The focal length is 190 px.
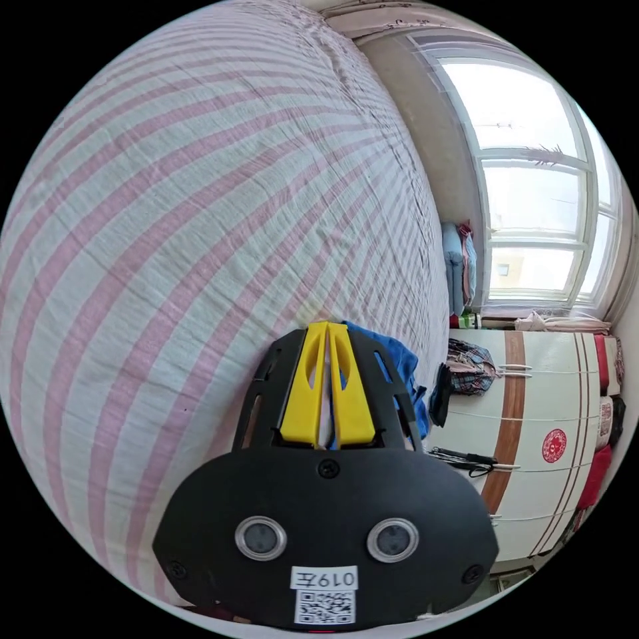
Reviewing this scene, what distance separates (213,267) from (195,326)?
1.69 inches

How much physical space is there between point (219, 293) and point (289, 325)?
7.4cm

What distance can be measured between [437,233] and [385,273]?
41.79 inches

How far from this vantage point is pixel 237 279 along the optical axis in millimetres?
133

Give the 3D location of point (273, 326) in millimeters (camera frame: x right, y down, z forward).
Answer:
(-43, 2, 163)

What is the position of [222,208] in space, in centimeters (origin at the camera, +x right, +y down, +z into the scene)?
(-7.5, -8.7, 11.5)

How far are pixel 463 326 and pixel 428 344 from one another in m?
2.083

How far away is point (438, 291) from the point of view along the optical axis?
36.27 inches

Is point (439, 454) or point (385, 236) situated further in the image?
point (439, 454)

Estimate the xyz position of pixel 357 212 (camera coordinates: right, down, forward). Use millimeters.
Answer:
(57, -177, 264)

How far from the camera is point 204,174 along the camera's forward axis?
98 millimetres

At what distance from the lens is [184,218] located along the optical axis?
9.5cm

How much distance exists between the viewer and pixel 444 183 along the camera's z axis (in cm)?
113.5

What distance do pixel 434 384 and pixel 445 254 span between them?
3.284 ft

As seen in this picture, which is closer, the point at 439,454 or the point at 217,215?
the point at 217,215

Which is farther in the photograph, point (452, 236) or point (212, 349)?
point (452, 236)

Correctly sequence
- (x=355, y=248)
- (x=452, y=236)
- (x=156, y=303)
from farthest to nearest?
(x=452, y=236)
(x=355, y=248)
(x=156, y=303)

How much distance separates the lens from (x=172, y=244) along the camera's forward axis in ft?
0.300

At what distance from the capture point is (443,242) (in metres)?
1.296

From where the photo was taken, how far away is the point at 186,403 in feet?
0.332

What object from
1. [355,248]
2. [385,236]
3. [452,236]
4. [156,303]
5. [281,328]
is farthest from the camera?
[452,236]

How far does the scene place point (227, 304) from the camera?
0.128m

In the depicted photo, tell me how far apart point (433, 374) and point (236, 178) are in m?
1.193
